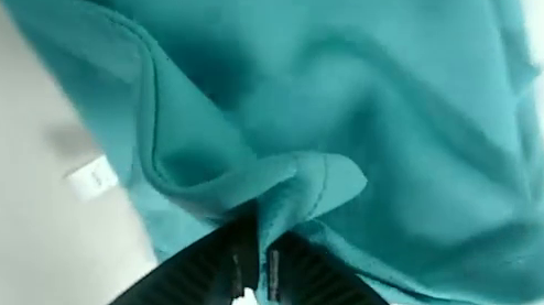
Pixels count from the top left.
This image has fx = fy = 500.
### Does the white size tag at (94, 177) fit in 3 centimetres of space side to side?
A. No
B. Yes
B. Yes

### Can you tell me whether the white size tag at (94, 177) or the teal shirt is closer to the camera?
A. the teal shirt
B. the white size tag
A. the teal shirt

